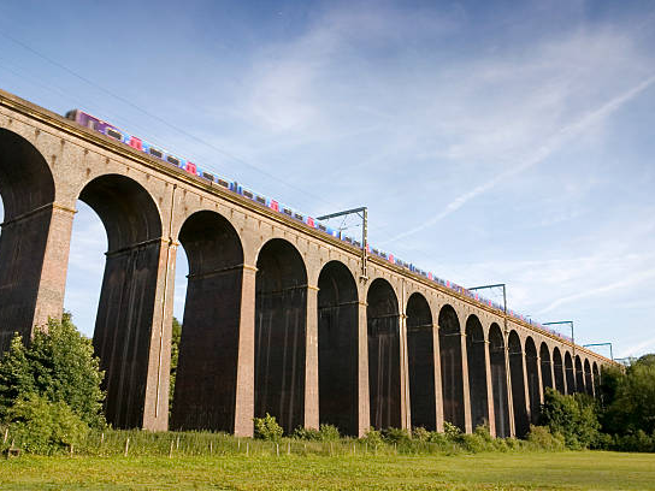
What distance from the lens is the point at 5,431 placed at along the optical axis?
2130 cm

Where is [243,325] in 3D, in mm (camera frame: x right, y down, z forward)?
(-4760, 4562, 35122)

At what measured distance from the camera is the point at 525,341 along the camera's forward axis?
75.9 m

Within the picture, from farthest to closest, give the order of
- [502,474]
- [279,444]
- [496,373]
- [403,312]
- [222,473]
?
1. [496,373]
2. [403,312]
3. [279,444]
4. [502,474]
5. [222,473]

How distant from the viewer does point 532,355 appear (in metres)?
79.1

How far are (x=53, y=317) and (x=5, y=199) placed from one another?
7647mm

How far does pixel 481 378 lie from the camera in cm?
6507

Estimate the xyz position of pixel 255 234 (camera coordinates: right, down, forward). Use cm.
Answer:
(-441, -70, 3802)

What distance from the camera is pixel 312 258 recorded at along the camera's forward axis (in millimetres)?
42693

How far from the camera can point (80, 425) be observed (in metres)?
23.6

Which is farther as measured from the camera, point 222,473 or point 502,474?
point 502,474

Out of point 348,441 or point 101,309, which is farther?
point 348,441

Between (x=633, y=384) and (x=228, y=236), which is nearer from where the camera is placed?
(x=228, y=236)

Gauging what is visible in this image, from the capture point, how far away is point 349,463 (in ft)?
96.3

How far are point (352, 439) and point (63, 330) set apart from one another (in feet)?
70.2

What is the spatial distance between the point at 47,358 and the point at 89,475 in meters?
8.18

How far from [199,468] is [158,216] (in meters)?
14.5

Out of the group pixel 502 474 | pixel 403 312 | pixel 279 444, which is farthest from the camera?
pixel 403 312

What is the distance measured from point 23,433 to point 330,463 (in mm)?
13276

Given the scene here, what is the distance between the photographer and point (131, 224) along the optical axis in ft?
110

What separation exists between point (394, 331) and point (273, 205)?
1784cm

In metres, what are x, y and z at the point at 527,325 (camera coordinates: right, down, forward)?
(25.44, 10.17, 77.42)

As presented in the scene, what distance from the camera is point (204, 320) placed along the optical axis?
3747 centimetres
